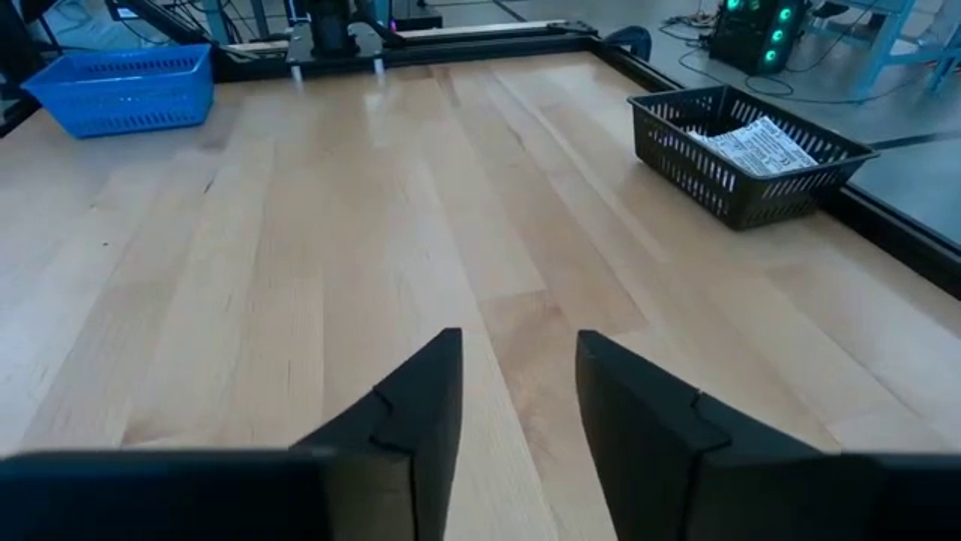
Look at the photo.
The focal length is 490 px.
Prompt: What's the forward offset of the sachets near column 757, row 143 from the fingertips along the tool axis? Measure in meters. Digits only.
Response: 0.311

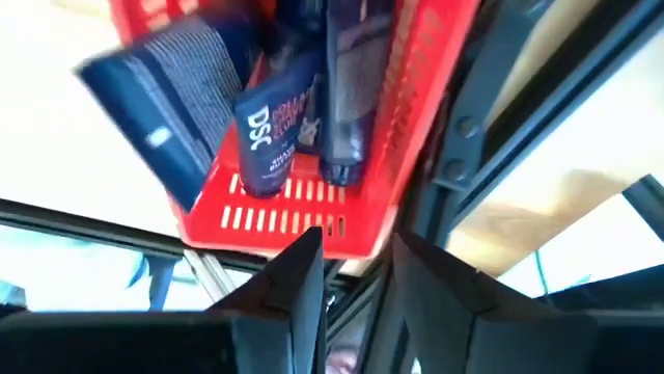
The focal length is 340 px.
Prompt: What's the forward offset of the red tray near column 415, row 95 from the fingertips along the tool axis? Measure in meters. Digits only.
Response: 0.035

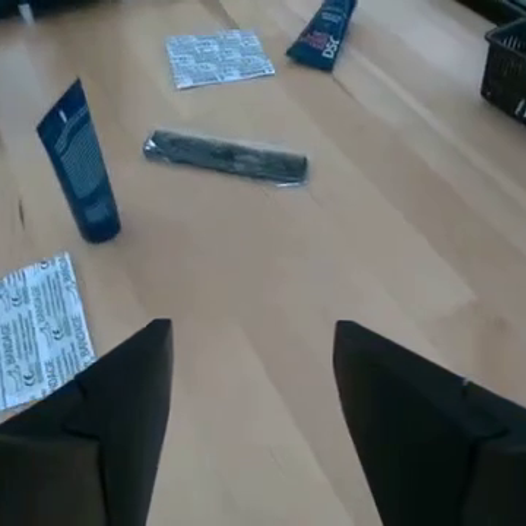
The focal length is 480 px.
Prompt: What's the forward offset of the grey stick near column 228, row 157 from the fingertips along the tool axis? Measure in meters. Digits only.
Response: 0.274

